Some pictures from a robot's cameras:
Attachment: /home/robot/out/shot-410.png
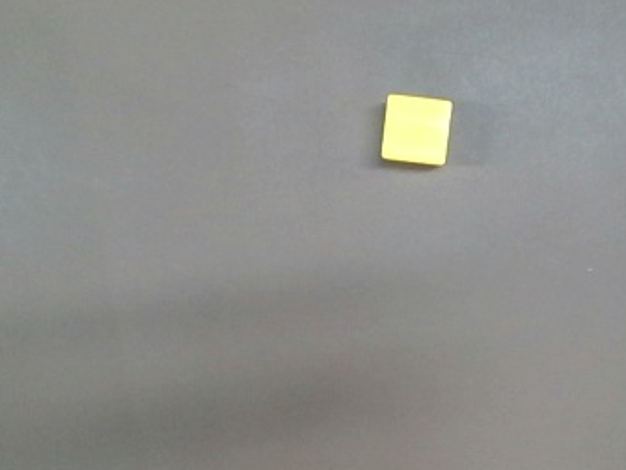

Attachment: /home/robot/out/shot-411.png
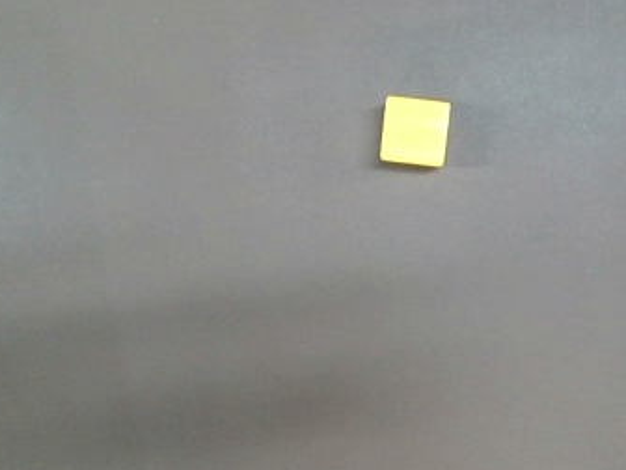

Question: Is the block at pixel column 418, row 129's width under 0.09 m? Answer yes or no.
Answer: Yes.

